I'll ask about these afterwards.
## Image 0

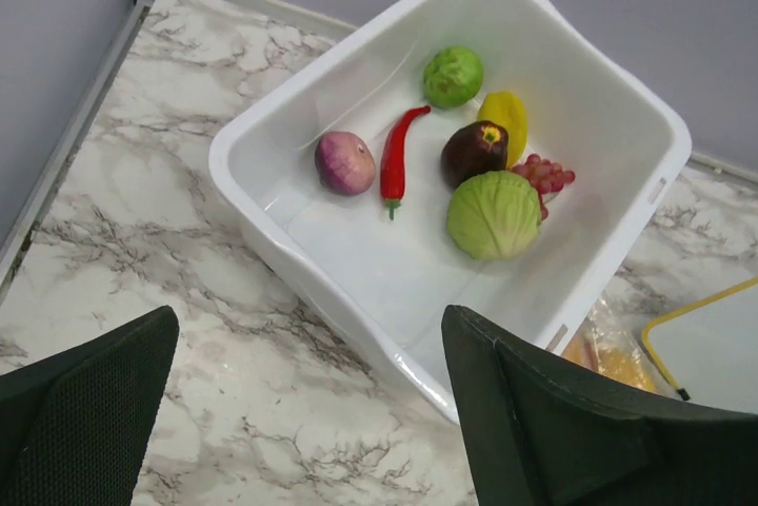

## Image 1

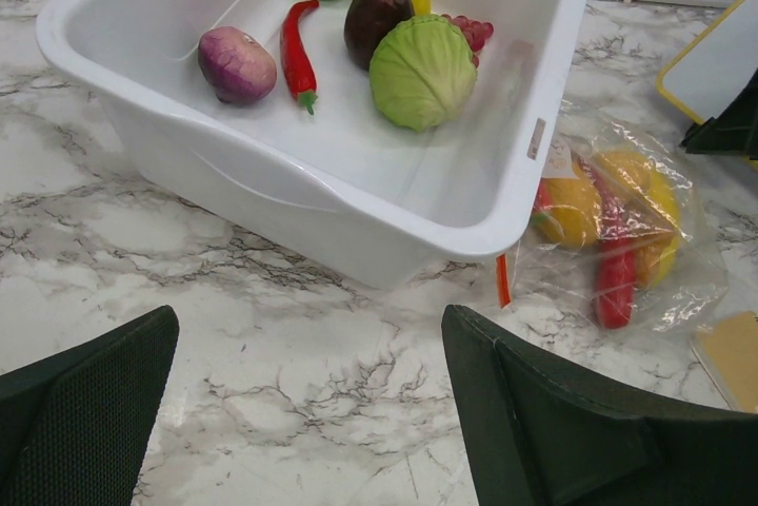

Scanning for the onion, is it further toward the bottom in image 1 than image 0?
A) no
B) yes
A) no
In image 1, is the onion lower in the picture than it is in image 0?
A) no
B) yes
A) no
